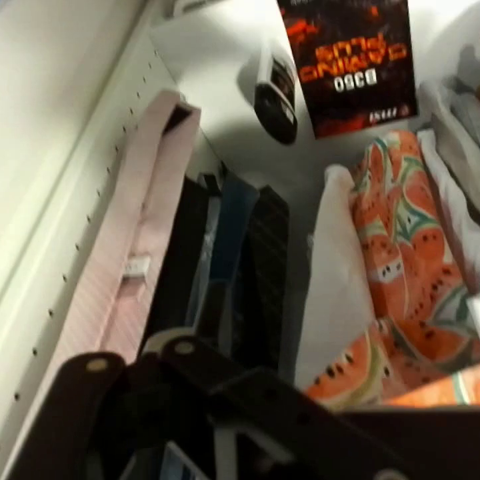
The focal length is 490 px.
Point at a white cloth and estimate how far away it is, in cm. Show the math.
Location: (337, 309)
Opposite edges: (310, 275), (367, 283)
Apparent size = √((367 − 310)² + (283 − 275)²) = 58 px
Real size ≈ 5.1 cm
Depth = focal length × real size / apparent size = 490 × 5.1 / 58 = 43.1 cm
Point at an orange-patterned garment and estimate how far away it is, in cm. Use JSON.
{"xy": [400, 365], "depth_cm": 30.4}
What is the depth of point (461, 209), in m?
0.442
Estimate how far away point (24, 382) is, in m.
0.317
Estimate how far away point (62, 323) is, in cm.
35.7
